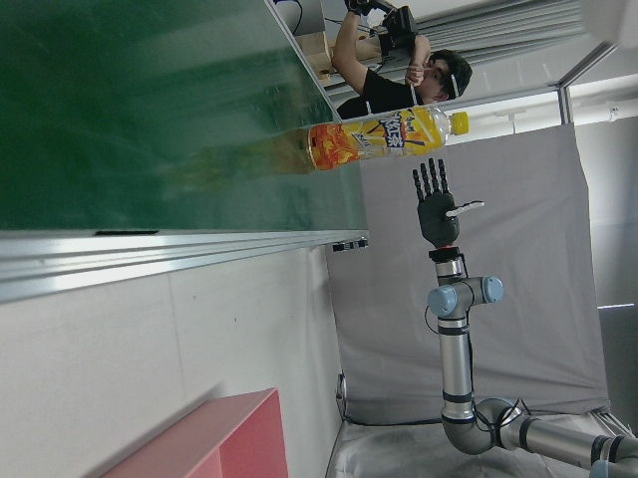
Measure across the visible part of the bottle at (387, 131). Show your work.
Physical size ≈ 5.5 cm
Edge pixels: (385, 116), (392, 154)
Apparent size = √((392 − 385)² + (154 − 116)²) = 39 px
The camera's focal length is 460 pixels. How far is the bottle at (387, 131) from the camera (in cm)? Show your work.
Depth = focal length × physical size ÷ apparent size = 460 × 5.5 ÷ 39 = 64.9 cm
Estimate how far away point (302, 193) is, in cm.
57.2
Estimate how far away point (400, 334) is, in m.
1.73
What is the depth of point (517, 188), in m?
1.62
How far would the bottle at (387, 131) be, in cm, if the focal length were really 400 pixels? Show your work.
Depth = focal length × physical size ÷ apparent size = 400 × 5.5 ÷ 39 = 56.4 cm
